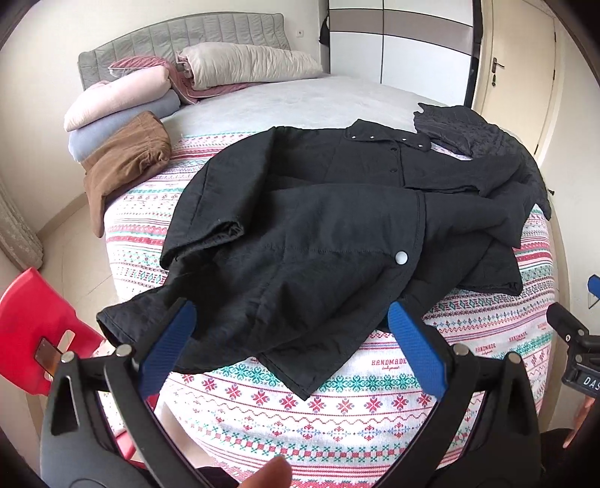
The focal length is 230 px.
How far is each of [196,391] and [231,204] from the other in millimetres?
233

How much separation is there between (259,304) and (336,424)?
0.478ft

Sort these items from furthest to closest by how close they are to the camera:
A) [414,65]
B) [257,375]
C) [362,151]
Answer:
[414,65] > [362,151] > [257,375]

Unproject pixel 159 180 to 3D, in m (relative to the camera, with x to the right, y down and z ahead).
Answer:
(-0.322, -0.144, 0.482)

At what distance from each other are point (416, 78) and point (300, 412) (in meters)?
2.552

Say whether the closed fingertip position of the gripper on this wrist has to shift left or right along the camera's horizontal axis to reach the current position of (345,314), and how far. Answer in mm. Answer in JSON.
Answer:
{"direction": "right", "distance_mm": 56}

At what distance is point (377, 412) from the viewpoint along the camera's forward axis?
0.563 ft

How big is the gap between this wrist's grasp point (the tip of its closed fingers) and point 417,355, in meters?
0.077

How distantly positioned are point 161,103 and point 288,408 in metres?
1.270

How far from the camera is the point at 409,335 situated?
0.086 m

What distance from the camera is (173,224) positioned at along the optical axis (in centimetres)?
32.6

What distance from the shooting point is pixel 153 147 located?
50.2 cm

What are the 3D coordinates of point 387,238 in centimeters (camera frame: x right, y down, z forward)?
(10.2, -0.2, 23.2)

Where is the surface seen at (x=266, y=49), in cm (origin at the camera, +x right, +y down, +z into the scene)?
(-16.5, -121.2, 109.3)

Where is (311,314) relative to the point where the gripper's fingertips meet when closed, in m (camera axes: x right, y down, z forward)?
(0.018, 0.032, 0.070)

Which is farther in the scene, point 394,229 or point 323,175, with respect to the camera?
point 323,175

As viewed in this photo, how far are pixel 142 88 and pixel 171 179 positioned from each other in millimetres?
739

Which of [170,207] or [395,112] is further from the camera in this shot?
[395,112]

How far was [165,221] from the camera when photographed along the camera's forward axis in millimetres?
376

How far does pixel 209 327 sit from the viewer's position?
16.8 centimetres

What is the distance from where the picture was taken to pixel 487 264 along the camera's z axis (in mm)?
246

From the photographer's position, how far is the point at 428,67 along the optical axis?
141.6 centimetres

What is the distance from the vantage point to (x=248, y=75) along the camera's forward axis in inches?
43.83

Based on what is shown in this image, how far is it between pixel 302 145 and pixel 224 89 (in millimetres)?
997

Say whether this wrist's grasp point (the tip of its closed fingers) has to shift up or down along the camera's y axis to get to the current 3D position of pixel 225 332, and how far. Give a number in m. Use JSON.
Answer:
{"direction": "down", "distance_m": 0.038}

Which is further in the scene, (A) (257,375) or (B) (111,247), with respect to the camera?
(B) (111,247)

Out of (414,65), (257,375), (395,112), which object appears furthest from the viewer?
(414,65)
